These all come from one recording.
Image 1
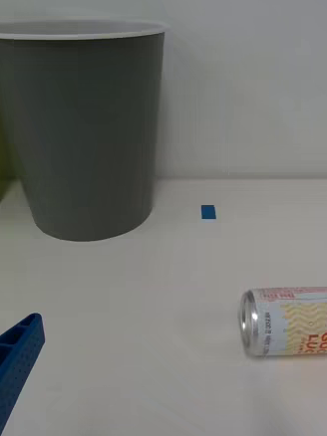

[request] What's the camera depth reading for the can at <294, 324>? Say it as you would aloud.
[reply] Thirty centimetres
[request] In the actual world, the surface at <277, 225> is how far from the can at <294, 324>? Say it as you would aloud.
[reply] Twenty-two centimetres
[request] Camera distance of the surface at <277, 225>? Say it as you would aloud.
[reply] Fifty centimetres
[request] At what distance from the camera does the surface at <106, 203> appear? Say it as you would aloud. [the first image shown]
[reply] Forty-four centimetres
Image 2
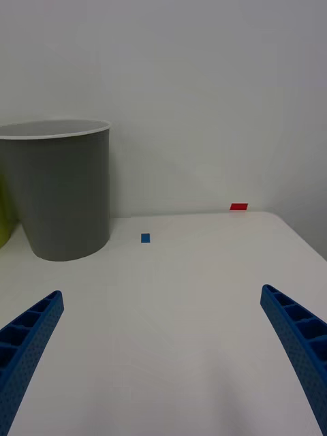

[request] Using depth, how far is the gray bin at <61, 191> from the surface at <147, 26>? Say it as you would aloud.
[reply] Thirty-four centimetres
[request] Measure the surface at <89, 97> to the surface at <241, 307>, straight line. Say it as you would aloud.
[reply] Forty-seven centimetres
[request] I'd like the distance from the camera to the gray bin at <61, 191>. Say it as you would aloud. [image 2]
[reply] Forty-two centimetres
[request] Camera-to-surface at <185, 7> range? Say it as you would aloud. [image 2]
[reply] Forty-seven centimetres
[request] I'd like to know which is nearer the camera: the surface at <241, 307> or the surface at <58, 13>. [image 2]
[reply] The surface at <241, 307>
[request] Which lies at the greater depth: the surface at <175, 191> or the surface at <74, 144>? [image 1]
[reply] The surface at <175, 191>
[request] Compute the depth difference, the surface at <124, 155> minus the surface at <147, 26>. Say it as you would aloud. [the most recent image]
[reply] Eleven centimetres
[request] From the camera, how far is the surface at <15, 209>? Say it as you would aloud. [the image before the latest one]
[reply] Fifty-four centimetres
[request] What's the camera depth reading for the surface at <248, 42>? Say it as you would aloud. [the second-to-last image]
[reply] Fifty-two centimetres
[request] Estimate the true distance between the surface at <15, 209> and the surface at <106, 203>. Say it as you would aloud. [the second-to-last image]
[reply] Sixteen centimetres
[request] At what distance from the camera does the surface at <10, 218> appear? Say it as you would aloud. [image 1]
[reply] Fifty-one centimetres
